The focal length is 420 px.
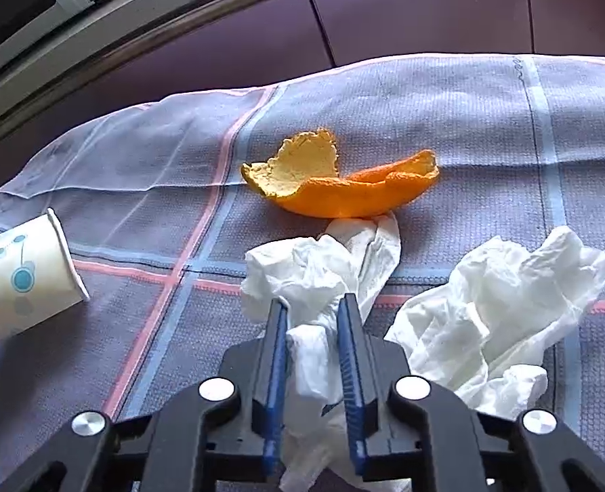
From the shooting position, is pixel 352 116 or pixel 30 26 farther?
pixel 30 26

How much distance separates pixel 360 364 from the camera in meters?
0.091

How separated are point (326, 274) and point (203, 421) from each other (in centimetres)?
7.0

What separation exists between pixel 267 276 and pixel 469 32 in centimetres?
57.2

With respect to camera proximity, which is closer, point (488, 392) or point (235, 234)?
point (488, 392)

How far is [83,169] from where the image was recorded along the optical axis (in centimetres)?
28.1

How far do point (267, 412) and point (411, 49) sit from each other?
1.898ft

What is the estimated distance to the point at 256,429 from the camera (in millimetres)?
76

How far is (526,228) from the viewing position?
0.146 m

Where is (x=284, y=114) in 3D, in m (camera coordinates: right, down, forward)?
(-0.011, -0.075, 0.231)

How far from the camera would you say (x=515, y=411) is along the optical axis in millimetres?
95

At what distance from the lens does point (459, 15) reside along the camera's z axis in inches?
19.86

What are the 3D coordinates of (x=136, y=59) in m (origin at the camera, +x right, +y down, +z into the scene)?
(-0.224, -0.244, 0.484)

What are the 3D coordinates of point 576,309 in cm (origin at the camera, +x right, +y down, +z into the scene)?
(8.4, 2.1, 10.8)

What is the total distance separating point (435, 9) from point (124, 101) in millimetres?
460

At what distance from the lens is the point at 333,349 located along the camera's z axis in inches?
4.43

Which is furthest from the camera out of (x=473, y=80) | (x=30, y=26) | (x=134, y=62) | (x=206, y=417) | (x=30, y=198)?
(x=30, y=26)

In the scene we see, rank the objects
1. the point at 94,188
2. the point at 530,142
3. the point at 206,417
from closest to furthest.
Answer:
the point at 206,417, the point at 530,142, the point at 94,188

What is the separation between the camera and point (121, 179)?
0.262 metres

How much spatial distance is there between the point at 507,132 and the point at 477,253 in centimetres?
7.8

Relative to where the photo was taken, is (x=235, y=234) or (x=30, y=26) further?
(x=30, y=26)

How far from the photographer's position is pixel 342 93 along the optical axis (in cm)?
22.6

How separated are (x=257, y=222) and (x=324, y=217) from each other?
3.7 cm
